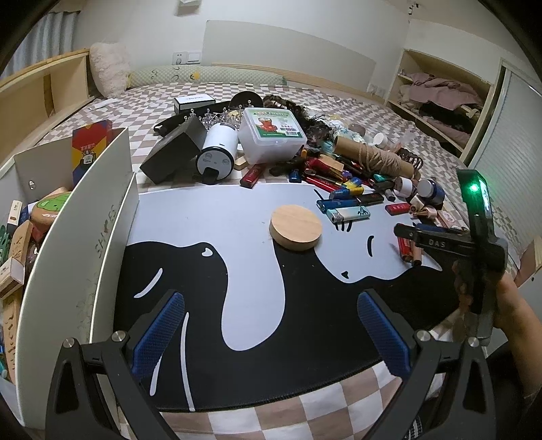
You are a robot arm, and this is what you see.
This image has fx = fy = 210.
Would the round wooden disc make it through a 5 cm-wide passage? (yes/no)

No.

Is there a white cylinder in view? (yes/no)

Yes.

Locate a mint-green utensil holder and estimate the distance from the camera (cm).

Not in frame.

